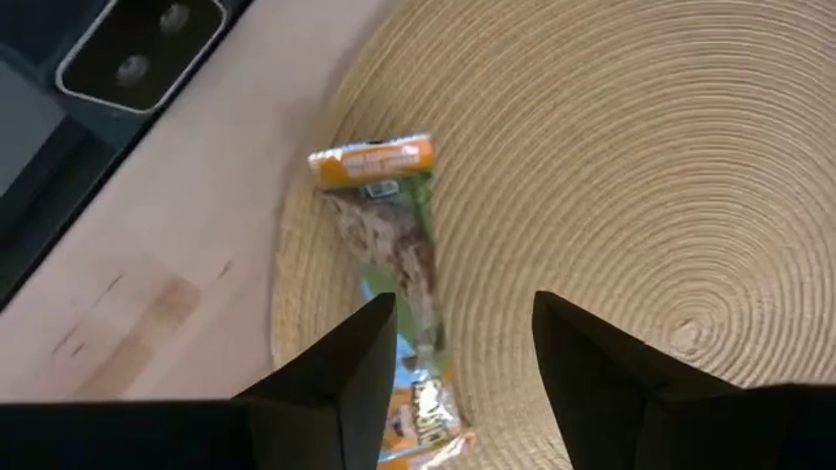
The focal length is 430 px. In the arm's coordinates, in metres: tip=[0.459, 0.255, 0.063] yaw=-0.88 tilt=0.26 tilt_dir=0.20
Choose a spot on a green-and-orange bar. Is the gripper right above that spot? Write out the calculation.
Green-and-orange bar: at (396, 268)
Where the gripper would land: (434, 270)
Offset right in the picture ≈ -0.014 m
Offset up in the picture ≈ 0.002 m
Picture right, in the arm's axes = (cos(yaw), sin(yaw)) = (cos(-0.88), sin(-0.88)) = (0.637, -0.771)
Picture up, in the arm's axes = (-sin(yaw), cos(yaw)) = (0.771, 0.637)
Move = offset right · picture right + offset up · picture up = -0.014 · (0.637, -0.771) + 0.002 · (0.771, 0.637) = (-0.007, 0.012) m
Target = tip + move = (0.459, 0.255) + (-0.007, 0.012) = (0.452, 0.267) m
Length of the move = √((-0.007)² + 0.012²) = 0.014 m
Lined up (within 0.02 m)? 0.014 < 0.02, so yes
